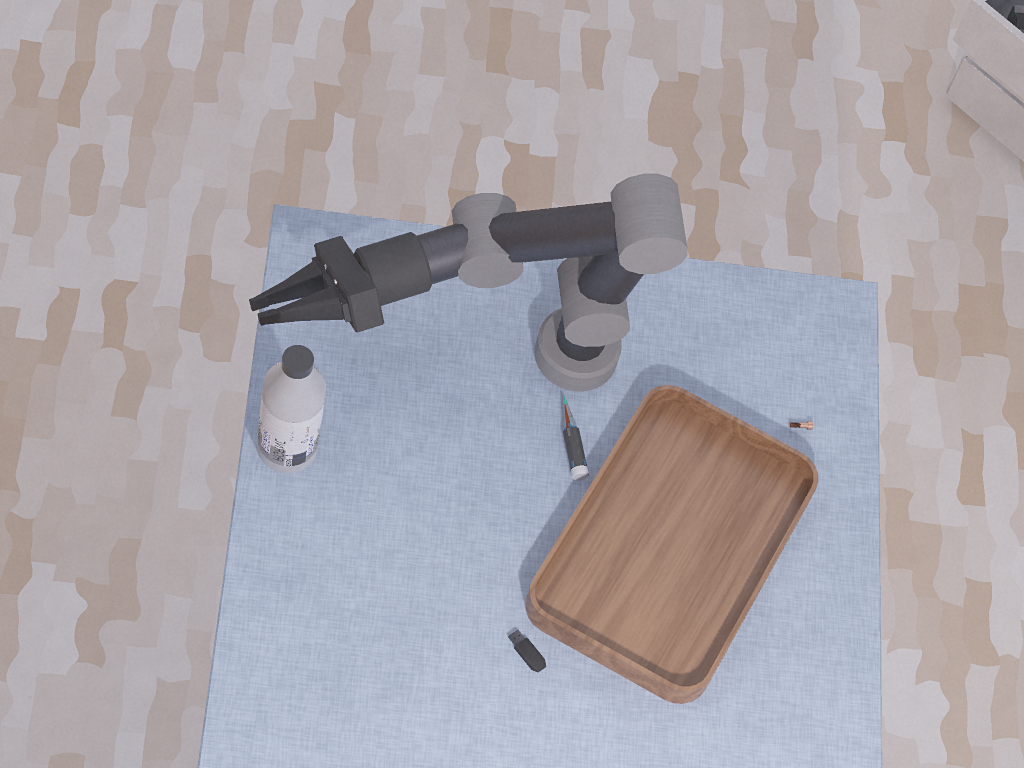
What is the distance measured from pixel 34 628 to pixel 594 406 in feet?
3.274

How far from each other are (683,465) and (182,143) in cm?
132.6

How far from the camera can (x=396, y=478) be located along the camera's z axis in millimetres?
2541

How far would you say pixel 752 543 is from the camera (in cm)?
255.6

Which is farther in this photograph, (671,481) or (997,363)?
(997,363)

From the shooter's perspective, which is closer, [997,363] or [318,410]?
[318,410]

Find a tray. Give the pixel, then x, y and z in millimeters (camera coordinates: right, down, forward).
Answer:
(672,543), at (160, 160, 2543)

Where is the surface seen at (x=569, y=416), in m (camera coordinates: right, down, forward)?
(0.058, 0.033, 2.587)

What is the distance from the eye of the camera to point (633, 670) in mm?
2446

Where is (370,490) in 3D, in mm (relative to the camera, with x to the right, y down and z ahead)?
(-141, 106, 2530)

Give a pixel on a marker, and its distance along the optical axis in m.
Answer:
[574,445], 2.567 m

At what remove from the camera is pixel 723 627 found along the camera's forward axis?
2505 mm

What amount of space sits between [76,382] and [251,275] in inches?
11.67

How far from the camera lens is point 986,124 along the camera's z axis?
3857mm

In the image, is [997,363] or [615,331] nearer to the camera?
[615,331]

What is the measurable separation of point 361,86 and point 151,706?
1.025 m

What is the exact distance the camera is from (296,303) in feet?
8.150

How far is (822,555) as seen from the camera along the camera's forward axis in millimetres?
2563

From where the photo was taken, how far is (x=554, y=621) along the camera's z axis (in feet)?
8.046
